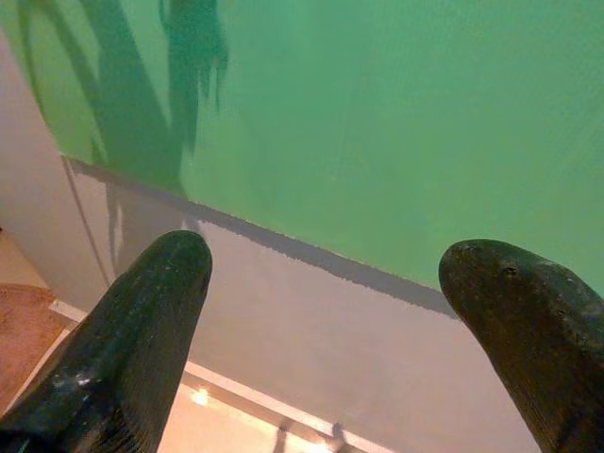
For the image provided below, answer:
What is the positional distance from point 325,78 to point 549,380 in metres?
0.194

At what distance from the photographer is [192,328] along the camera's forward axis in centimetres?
8.7

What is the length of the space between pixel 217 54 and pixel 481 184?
18.0 centimetres

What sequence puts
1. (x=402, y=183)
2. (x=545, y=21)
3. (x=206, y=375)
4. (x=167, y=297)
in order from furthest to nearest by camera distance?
(x=206, y=375) > (x=402, y=183) > (x=545, y=21) > (x=167, y=297)

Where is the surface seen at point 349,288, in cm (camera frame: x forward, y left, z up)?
(35.9, -4.4, -6.3)

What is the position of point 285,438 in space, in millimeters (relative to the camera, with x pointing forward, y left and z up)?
(729, 32, -415)

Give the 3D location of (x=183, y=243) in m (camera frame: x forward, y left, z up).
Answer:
(0.090, 0.028, -0.005)

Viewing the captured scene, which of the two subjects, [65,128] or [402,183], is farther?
[65,128]

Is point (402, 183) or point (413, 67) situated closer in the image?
point (413, 67)

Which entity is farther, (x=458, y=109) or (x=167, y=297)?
(x=458, y=109)

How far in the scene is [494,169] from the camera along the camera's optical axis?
0.220 metres

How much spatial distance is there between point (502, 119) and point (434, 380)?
319 mm

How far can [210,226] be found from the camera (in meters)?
0.378

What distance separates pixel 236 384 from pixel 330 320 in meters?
0.387

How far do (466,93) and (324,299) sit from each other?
249 mm

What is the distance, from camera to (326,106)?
0.234 metres

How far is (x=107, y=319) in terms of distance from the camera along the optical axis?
0.063m

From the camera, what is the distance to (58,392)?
5.4cm

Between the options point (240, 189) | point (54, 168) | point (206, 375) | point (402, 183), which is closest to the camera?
point (402, 183)

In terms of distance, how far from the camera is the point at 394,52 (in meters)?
0.199

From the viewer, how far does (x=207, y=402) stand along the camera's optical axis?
2.496 ft

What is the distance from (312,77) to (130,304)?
0.623 ft

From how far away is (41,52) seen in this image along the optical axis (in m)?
0.292
